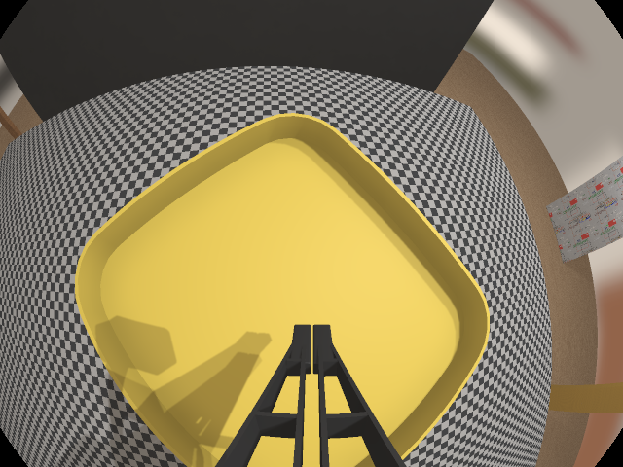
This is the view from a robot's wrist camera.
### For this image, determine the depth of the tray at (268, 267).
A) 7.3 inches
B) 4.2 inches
A

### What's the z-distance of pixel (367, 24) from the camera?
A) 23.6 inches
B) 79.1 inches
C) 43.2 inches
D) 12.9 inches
D

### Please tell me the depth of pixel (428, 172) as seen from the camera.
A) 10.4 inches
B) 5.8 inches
A

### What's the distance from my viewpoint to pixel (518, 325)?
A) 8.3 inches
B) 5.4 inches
A

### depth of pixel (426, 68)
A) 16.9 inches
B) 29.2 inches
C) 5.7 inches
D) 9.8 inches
A

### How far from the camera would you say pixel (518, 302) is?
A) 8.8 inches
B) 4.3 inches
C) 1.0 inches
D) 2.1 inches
A

